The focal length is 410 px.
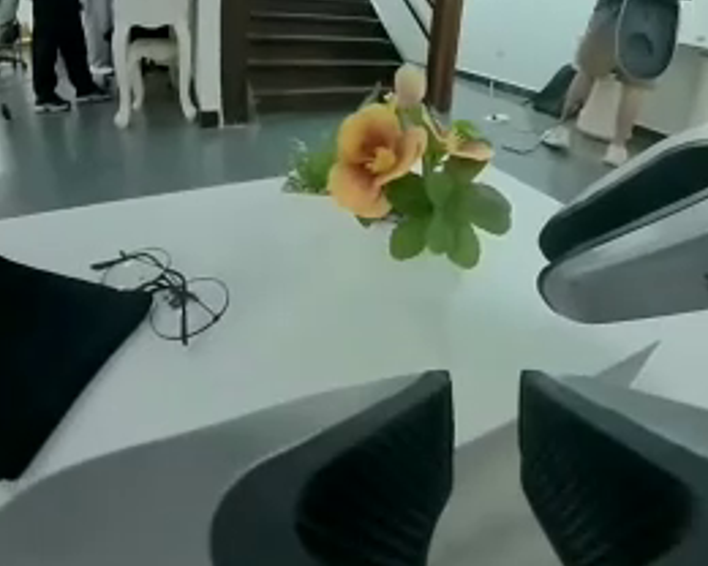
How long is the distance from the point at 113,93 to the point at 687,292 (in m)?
3.58

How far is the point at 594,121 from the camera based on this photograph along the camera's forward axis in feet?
7.40

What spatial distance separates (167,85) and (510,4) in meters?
3.04

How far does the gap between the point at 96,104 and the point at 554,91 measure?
3.33 metres

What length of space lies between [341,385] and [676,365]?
0.710 ft

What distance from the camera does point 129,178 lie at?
169.6 centimetres

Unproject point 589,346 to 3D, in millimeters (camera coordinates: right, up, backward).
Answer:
(148, -48, -243)

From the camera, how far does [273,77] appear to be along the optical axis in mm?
2420

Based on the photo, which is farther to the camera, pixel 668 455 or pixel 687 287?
pixel 687 287

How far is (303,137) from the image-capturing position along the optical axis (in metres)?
2.09

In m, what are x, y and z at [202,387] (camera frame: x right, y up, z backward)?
(-0.083, -0.058, -0.237)

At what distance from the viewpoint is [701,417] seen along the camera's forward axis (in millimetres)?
68

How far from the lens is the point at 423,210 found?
0.21 meters

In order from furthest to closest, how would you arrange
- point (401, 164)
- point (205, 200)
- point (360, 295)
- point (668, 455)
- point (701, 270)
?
point (205, 200), point (360, 295), point (401, 164), point (701, 270), point (668, 455)

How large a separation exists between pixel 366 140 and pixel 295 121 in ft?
7.50

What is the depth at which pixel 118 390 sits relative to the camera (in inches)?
9.17

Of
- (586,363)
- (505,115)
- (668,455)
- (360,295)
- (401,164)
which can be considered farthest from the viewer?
(505,115)

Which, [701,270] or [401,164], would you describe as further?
[401,164]

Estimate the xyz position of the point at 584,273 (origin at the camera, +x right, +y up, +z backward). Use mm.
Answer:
(74, 0, -121)

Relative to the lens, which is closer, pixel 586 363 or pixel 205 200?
pixel 586 363

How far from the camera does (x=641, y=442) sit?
6.9 cm

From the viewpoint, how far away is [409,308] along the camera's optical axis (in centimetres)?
28.6

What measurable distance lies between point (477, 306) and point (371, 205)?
121 millimetres
